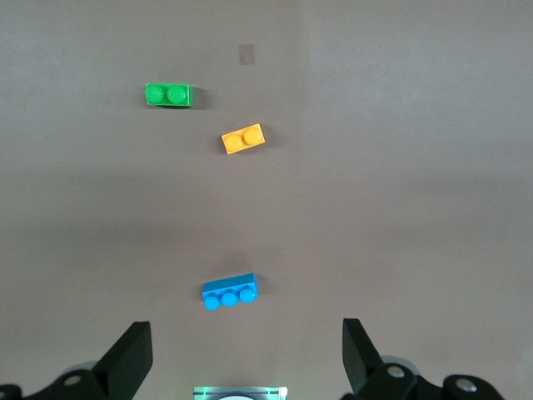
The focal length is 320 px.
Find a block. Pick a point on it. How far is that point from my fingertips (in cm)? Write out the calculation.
Where the fingertips would meet: at (248, 325), depth ≈ 16.4 cm
Block: at (230, 291), depth ≈ 56.2 cm
Ahead = object depth - fingertip depth = 56.2 - 16.4 = 39.8 cm
Right of the fingertips ≈ -5.7 cm
Down from the fingertips ≈ 9.0 cm
Straight-line distance = √(ahead² + right² + down²) = √(39.8² + (-5.7)² + 9.0²) = 41.2 cm
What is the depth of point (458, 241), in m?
0.613
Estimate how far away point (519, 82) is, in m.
0.542
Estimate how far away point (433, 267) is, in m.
0.624
